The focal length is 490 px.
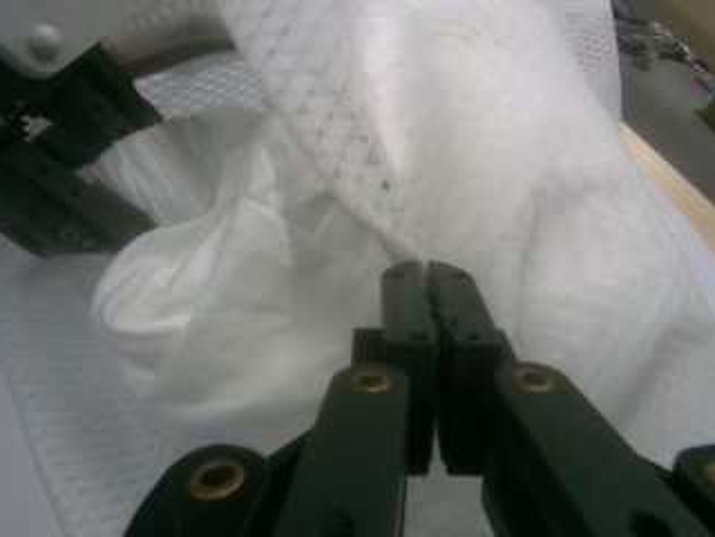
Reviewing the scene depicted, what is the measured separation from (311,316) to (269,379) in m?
0.022

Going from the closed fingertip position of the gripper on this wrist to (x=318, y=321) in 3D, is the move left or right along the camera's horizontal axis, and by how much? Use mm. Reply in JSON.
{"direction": "left", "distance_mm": 25}

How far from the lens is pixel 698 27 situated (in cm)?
134.0

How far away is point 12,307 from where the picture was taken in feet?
0.721

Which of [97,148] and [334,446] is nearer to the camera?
[334,446]

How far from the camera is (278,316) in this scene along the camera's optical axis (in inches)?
5.68

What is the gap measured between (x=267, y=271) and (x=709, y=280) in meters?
0.352

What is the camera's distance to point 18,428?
0.198m

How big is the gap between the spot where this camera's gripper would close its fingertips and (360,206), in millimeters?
26

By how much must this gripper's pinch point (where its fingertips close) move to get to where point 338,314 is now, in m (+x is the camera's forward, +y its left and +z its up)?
(0.029, 0.019, -0.007)

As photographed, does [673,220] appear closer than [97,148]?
No

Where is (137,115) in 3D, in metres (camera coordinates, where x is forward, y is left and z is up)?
(0.186, 0.083, 0.058)

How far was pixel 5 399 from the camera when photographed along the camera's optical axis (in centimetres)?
20.2

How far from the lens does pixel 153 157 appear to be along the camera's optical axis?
0.186 meters

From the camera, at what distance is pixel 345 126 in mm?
123

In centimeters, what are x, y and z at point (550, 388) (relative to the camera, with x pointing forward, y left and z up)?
(6.8, -2.8, -1.7)

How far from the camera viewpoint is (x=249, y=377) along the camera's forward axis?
14.3 centimetres

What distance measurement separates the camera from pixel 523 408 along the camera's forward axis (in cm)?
6.4

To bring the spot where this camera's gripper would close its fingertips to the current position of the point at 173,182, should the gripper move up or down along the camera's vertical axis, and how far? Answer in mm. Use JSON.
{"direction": "up", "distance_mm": 39}

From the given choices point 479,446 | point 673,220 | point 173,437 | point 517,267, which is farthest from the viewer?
point 673,220

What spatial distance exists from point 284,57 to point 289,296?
65 mm

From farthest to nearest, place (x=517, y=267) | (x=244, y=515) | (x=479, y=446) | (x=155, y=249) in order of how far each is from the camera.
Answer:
1. (x=155, y=249)
2. (x=517, y=267)
3. (x=479, y=446)
4. (x=244, y=515)

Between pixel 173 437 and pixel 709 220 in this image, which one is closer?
pixel 173 437

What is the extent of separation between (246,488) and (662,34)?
2.470m

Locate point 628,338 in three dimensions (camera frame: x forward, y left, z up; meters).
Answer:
(0.142, -0.081, -0.021)

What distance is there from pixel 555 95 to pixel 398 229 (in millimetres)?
90
